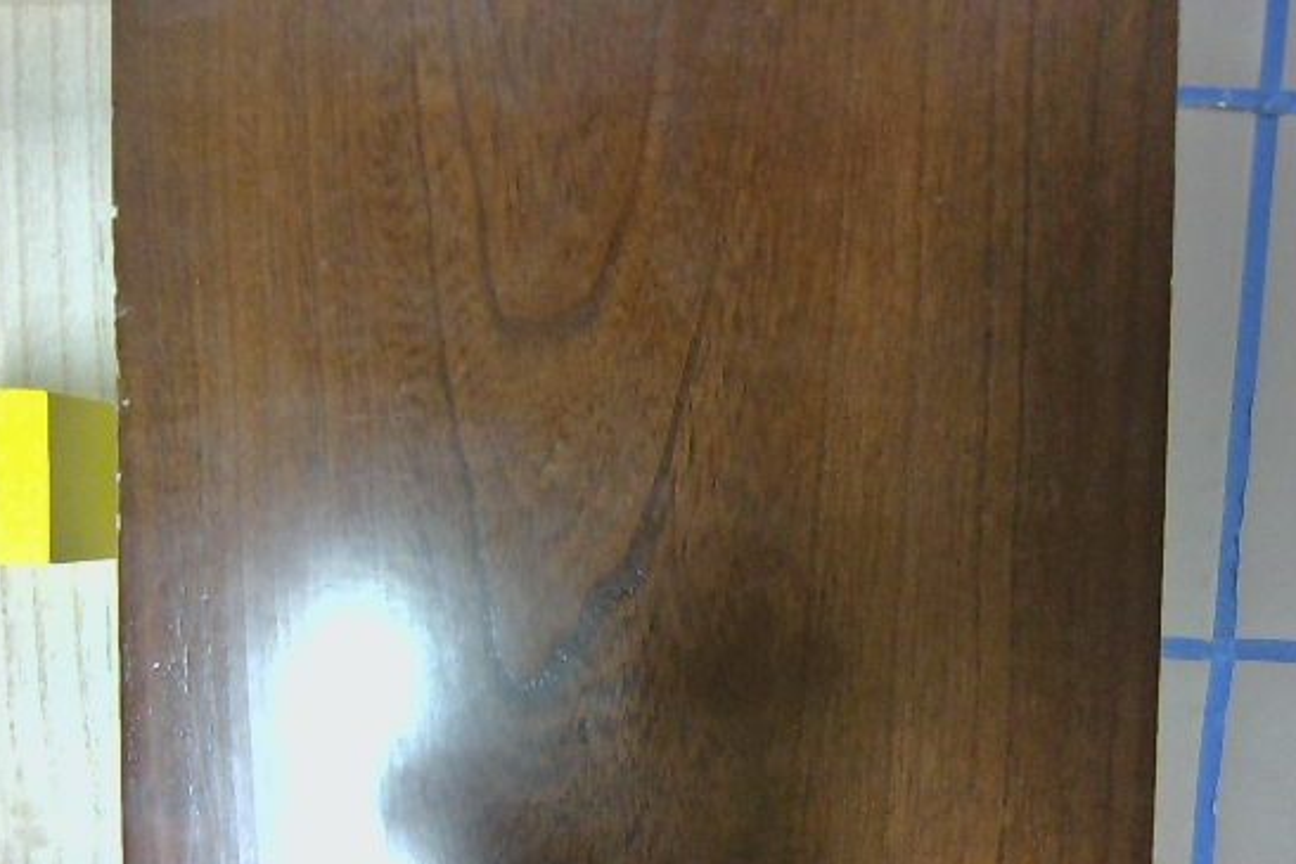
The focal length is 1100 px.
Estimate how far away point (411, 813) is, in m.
0.275
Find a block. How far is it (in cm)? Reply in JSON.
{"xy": [3, 472], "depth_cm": 31.0}
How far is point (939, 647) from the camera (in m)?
0.275
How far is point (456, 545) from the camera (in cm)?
27.2
